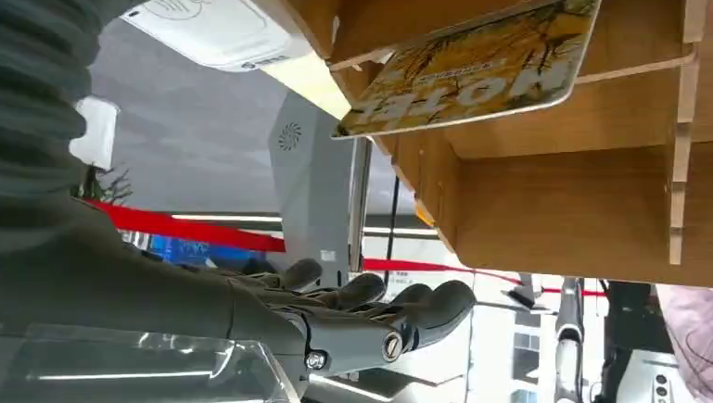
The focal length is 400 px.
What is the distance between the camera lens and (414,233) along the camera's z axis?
5.372 meters

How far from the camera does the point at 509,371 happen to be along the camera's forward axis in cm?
536.7

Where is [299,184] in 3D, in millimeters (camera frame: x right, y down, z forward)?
(-162, -48, 1152)

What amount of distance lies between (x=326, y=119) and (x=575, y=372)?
136.6cm

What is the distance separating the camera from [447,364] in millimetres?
5286

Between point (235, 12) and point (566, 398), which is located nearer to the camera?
point (235, 12)

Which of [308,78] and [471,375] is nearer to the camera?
[308,78]

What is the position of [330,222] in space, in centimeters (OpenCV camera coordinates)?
(-7.6, 6.2, 117.6)

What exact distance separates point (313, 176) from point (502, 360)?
528.1cm

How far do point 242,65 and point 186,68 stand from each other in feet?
6.262

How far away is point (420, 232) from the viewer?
5.321 metres

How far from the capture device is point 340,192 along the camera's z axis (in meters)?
1.215

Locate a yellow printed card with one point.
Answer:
(478, 61)

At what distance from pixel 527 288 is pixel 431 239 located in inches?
83.03

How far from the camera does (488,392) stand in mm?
5461

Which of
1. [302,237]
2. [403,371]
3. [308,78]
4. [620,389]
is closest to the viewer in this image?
[308,78]

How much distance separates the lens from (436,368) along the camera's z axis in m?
5.047

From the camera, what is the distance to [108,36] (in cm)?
169.2
